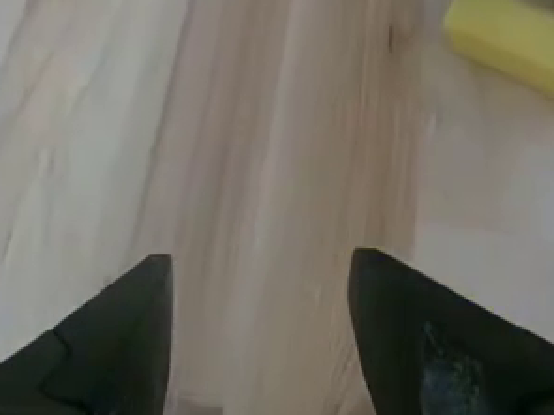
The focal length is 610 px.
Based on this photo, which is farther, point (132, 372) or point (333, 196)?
point (333, 196)

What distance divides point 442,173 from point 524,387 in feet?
0.41

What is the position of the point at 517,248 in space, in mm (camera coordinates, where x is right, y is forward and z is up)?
(65, 176, -11)

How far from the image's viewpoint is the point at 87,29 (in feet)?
0.62

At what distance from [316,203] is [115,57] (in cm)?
7.9

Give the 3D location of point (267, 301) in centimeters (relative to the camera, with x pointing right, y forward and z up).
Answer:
(-0.3, 16.3, -2.4)

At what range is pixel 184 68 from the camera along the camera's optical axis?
0.618ft

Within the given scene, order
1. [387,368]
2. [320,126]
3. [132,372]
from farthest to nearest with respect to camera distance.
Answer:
[320,126]
[387,368]
[132,372]

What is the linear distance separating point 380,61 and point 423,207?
5.1 centimetres

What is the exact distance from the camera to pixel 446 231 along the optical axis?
17.6cm

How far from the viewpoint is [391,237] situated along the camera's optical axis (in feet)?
0.57

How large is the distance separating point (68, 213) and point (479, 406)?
0.418 ft

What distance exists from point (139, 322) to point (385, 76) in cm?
14.1

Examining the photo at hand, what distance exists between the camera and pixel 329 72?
0.633 feet

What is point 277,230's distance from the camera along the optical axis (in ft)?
0.56

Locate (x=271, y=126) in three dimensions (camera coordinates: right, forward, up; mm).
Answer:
(-2, 183, 24)

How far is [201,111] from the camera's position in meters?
0.18

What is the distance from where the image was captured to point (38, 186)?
16.8 centimetres

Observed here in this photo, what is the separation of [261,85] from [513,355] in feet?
0.44

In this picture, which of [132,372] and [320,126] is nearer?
[132,372]

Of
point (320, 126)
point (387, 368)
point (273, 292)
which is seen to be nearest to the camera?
point (387, 368)

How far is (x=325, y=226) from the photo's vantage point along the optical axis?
173mm
